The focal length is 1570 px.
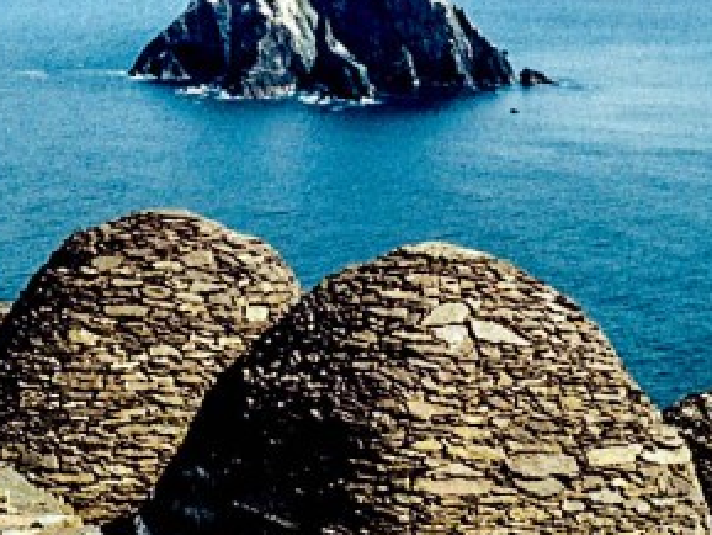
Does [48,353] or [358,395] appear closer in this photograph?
[358,395]

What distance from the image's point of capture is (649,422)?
598 inches

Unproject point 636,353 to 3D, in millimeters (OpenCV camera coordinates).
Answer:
(12697, 3891, 71743)

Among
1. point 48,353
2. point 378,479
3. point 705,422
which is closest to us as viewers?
point 378,479

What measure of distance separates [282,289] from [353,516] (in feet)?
14.2

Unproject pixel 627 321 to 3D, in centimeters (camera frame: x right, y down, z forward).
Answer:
(1307, 261, 7647)

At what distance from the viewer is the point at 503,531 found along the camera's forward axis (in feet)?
47.0

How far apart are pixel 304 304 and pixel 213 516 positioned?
2230 mm

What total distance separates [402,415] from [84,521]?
456 cm

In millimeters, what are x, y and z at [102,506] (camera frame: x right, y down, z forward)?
(-2810, 2645, 17377)

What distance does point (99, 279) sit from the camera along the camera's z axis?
17482 millimetres

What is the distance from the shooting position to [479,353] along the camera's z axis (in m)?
14.8

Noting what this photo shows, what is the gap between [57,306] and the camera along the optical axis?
57.3 feet

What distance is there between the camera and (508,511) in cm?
1437

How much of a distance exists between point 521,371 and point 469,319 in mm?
681

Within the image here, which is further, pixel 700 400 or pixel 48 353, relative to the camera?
pixel 700 400

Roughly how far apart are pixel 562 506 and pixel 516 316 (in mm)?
1829

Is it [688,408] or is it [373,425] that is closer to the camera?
[373,425]

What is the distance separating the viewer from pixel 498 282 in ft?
49.7

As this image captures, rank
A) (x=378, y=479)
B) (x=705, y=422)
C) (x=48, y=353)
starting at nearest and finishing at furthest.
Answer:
1. (x=378, y=479)
2. (x=48, y=353)
3. (x=705, y=422)

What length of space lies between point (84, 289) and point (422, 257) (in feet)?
14.1

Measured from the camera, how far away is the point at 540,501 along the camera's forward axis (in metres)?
14.5

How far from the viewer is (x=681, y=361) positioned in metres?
71.1
